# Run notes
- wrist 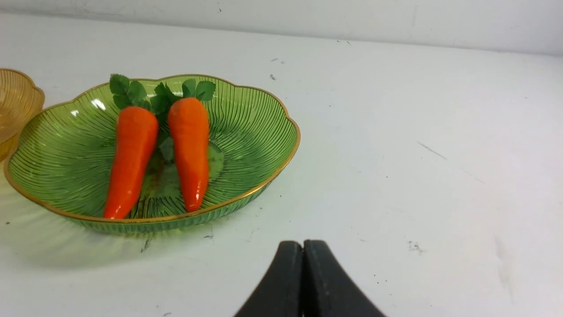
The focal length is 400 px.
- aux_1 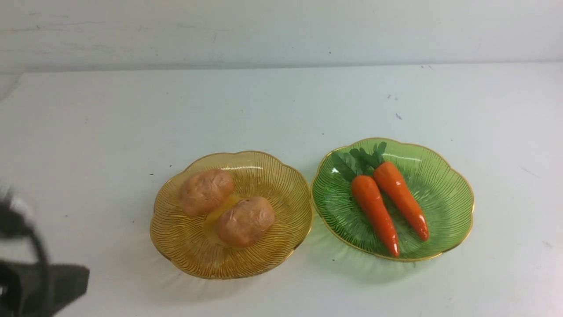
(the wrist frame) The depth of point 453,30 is 70.5 cm.
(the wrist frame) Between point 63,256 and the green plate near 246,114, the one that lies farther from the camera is the green plate near 246,114.
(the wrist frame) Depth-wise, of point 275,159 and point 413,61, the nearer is point 275,159.
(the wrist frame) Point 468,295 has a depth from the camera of 28.2 cm.
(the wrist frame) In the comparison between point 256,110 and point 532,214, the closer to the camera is point 532,214.
